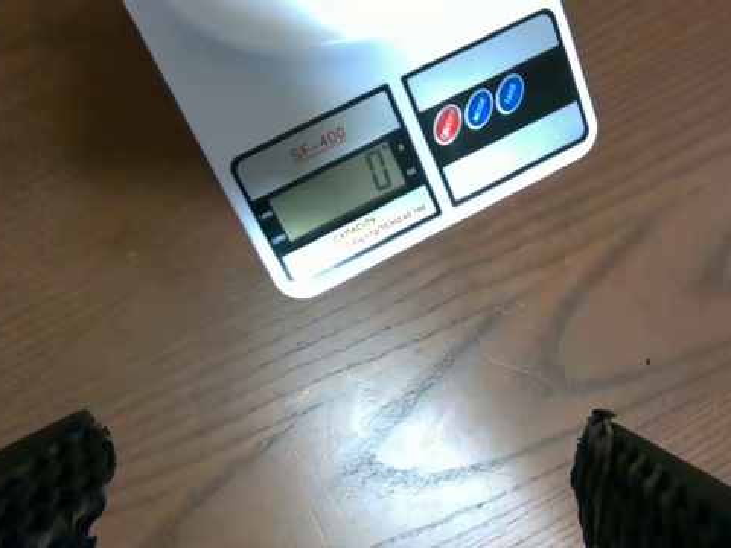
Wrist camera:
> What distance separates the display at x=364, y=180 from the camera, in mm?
194mm
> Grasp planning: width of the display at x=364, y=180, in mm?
18mm
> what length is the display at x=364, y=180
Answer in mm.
51mm
